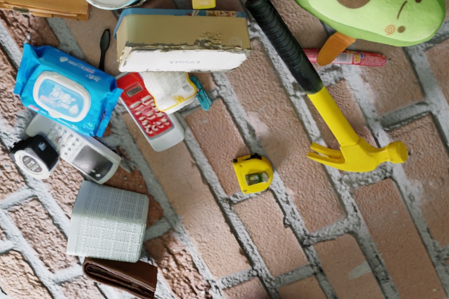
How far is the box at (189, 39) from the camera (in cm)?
76.1
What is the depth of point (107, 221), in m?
0.859
